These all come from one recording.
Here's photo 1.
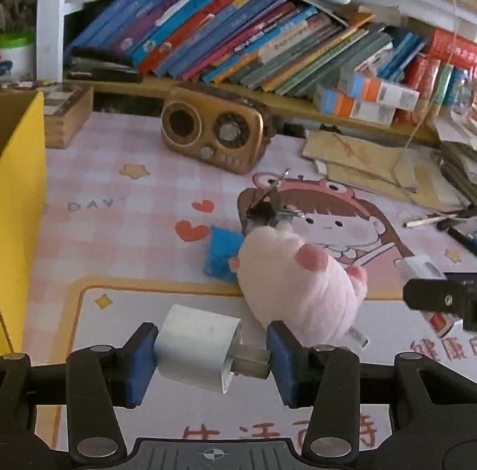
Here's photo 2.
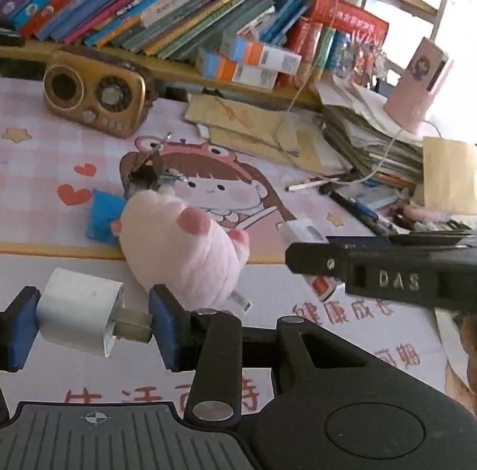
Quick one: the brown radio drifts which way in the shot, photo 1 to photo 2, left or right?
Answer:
left
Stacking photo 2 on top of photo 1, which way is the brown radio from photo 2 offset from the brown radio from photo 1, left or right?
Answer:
left
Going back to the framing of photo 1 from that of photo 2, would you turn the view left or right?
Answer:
left
